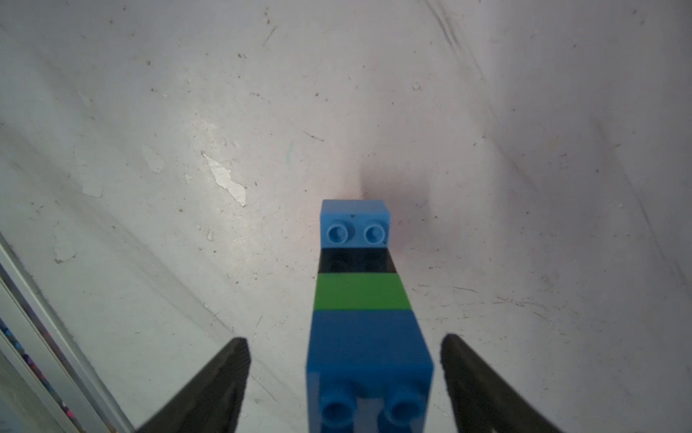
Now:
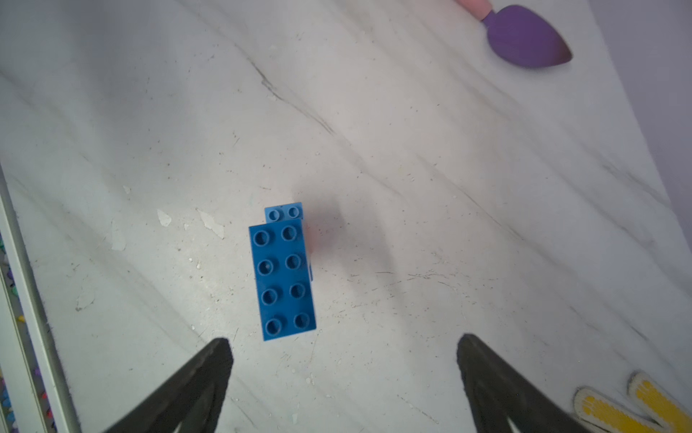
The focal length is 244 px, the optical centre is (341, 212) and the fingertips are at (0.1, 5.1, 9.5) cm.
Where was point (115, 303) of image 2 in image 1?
[104, 262]
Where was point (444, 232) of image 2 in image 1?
[575, 254]
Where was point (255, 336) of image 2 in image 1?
[283, 327]
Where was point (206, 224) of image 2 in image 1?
[218, 180]
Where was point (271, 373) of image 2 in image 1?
[298, 363]
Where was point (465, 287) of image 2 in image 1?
[566, 324]
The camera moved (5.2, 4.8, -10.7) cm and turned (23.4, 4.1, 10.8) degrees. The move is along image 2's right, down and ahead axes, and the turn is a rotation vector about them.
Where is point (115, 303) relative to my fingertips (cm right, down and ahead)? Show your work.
In image 1: (104, 262)
Lens distortion: small
With the camera's turn undone = (104, 262) rotated by (-23.4, -4.1, -10.8) degrees = (27, 461)
Disparity in y = 461 - 303 = 158 px
Pixels from centre = 461 - 212 = 249 px
Depth = (focal length * move down - pixels from centre * move ahead) / disparity = (244 * 4.8 - 249 * (-10.7)) / 158 = (1171.2 - (-2664.3)) / 158 = 3835.5 / 158 = 24.3 cm
Right of the camera ~ -22.7 cm
Down from the camera ~ 8.5 cm
From the fingertips = (right, down, depth) - fingertips = (-22.7, 8.5, 24.3) - (0.1, 5.1, 9.5) = (-22.8, 3.4, 14.8) cm
Between the fingers? no
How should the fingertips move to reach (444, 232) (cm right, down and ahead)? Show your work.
In image 1: (575, 254)
Lens distortion: small
With the camera's turn undone = (575, 254) rotated by (-23.4, -4.1, -10.8) degrees = (583, 313)
Disparity in x = 583 - 444 = 139 px
Pixels from centre = 583 - 341 = 242 px
Depth = (focal length * move right - pixels from centre * move ahead) / disparity = (244 * 5.2 - 242 * (-10.7)) / 139 = (1268.8 - (-2589.4)) / 139 = 3858.2 / 139 = 27.8 cm
Right of the camera = (x - centre x) * depth / focal length = (444 - 341) * 27.8 / 244 = 11.7 cm
Down from the camera = (y - centre y) * depth / focal length = (232 - 212) * 27.8 / 244 = 2.3 cm
From the fingertips = (right, down, depth) - fingertips = (11.7, 2.3, 27.8) - (0.1, 5.1, 9.5) = (11.6, -2.8, 18.3) cm
Between the fingers? no
